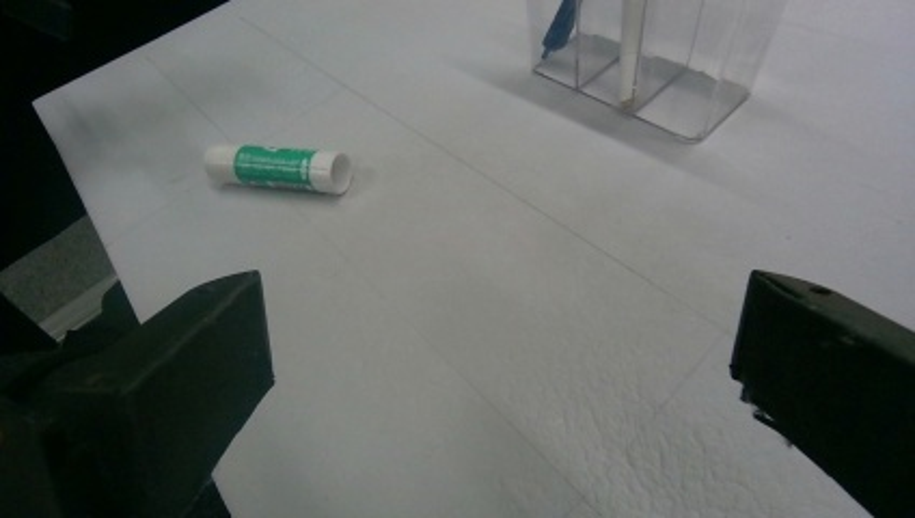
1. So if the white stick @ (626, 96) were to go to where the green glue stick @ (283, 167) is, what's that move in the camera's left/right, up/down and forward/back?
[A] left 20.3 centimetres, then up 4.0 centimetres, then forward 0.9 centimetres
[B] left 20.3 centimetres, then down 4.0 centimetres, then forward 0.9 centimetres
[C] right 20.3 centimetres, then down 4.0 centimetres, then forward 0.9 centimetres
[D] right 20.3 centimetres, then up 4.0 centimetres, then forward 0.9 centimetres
B
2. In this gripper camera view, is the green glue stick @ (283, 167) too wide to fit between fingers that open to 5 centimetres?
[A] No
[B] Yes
A
